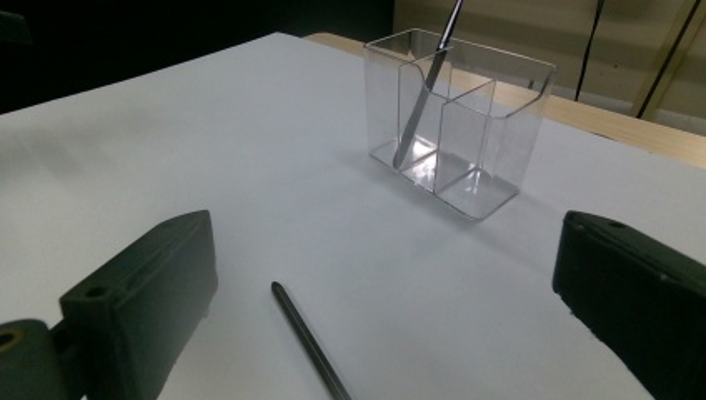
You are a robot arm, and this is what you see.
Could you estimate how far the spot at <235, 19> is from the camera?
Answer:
36.1 inches.
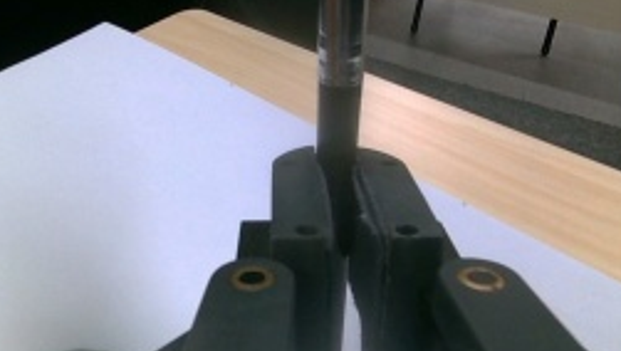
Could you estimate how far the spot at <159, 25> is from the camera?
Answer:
21.3 inches.
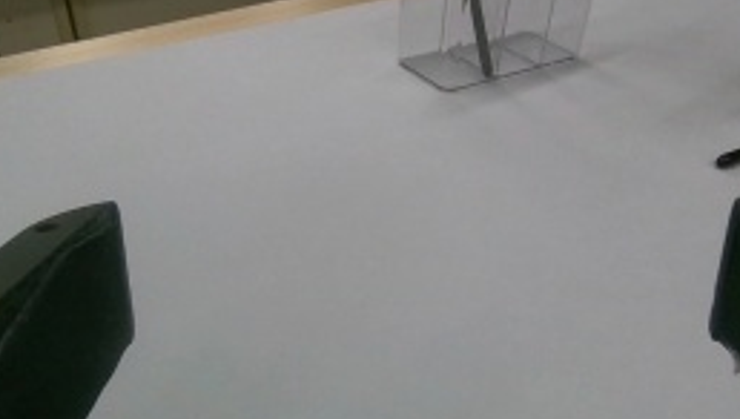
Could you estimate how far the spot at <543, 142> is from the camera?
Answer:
13.9 inches.
